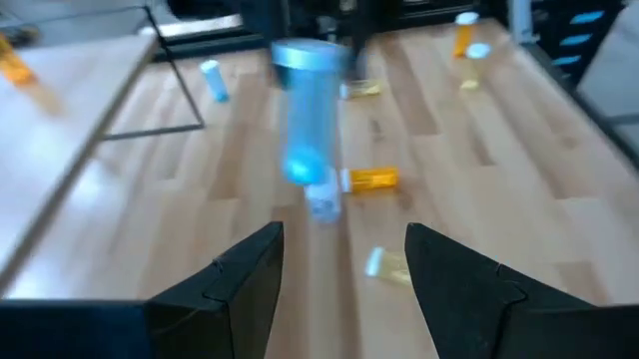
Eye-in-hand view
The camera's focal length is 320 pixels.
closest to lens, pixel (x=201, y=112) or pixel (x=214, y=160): pixel (x=214, y=160)
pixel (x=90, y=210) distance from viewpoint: 41 centimeters
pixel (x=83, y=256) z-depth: 36 centimeters
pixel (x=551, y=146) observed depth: 39 centimeters
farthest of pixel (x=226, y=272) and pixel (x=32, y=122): pixel (x=32, y=122)
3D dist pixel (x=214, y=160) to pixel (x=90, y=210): 17 centimeters
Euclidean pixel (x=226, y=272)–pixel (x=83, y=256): 39 centimeters
